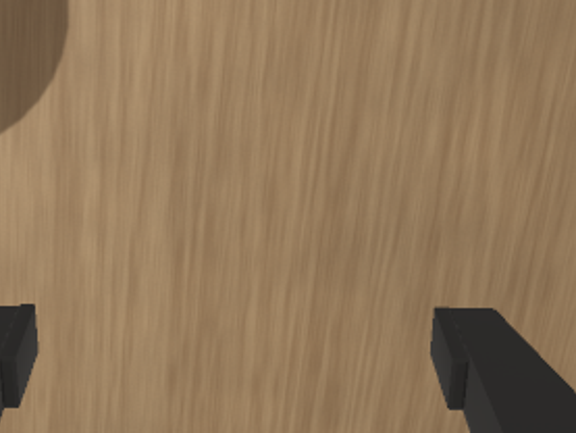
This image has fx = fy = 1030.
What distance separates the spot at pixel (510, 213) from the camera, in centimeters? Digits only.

33.6

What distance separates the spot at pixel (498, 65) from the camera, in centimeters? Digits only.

31.6

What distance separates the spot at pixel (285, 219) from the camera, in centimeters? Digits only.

33.5

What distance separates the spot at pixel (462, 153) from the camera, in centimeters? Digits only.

32.7

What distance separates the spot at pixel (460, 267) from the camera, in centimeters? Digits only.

34.4

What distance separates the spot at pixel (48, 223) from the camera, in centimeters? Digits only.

33.3

